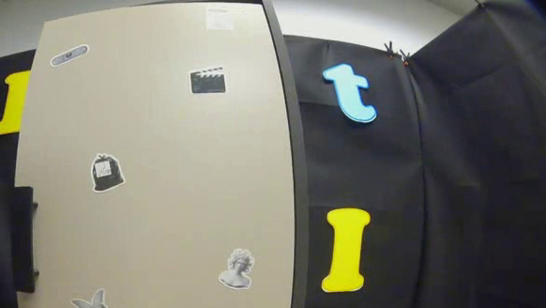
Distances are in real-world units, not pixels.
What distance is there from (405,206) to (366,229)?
0.637 feet

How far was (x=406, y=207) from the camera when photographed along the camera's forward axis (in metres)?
1.02

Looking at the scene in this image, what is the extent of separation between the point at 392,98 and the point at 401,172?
33.6 centimetres

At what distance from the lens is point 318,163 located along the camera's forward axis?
3.304 feet

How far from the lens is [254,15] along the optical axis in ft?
1.50

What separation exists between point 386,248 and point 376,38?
1.02 m

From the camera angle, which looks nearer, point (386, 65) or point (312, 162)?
point (312, 162)

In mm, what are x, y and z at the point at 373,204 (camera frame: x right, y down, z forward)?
(359, 174, 1001)

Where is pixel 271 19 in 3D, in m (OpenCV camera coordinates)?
(0.018, -0.248, 0.453)

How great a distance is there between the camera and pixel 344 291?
89.6cm

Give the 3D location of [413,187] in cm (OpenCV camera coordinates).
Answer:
(53.7, 10.6, 104.7)

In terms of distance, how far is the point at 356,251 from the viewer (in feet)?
3.09

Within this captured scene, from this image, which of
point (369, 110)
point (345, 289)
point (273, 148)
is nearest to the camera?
point (273, 148)

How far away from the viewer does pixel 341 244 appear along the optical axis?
94.0cm

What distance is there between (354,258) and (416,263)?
0.27m

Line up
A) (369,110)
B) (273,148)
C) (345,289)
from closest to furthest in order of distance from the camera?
(273,148)
(345,289)
(369,110)

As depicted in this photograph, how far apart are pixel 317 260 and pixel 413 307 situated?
1.531 ft

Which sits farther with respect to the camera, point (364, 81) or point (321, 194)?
point (364, 81)

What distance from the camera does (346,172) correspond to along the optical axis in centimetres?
101.7

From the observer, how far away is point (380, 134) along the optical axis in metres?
1.09

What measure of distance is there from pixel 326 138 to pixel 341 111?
0.472 ft

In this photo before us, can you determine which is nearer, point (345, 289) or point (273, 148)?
point (273, 148)

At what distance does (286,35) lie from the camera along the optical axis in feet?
3.85
